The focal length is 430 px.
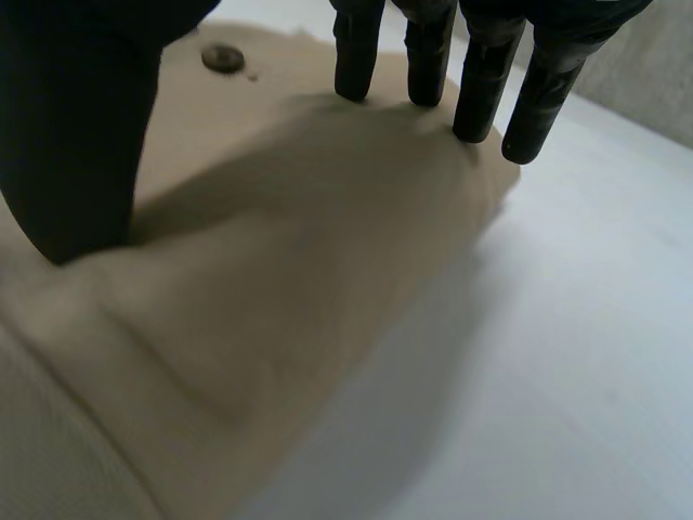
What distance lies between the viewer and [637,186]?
0.415 m

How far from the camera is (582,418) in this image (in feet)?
0.724

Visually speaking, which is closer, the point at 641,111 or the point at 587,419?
the point at 587,419

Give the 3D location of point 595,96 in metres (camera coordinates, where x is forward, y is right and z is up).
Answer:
(0.571, 0.341, 0.216)

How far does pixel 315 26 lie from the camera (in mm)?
560

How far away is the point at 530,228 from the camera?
1.092ft

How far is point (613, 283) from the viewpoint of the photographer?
0.997 ft

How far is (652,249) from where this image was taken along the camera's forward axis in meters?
0.342

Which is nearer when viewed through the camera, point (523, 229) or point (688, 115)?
point (523, 229)

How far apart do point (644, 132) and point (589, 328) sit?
0.397 meters

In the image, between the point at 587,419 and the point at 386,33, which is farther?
the point at 386,33

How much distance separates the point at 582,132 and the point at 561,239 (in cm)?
22.7

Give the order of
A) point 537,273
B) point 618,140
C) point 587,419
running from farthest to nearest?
point 618,140 > point 537,273 > point 587,419

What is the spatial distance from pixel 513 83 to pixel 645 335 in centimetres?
41.3

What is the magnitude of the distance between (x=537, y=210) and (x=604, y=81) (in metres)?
0.339

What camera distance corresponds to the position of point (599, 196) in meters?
0.385

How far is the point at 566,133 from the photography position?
0.473 m

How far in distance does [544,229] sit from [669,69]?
0.356 meters

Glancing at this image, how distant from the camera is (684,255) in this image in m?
0.344

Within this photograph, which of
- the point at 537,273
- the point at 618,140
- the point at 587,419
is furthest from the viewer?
the point at 618,140

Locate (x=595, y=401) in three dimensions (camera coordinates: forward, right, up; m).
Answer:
(0.229, 0.137, -0.079)

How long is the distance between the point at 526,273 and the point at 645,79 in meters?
0.414

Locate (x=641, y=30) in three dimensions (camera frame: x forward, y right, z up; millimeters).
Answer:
(517, 365, 276)
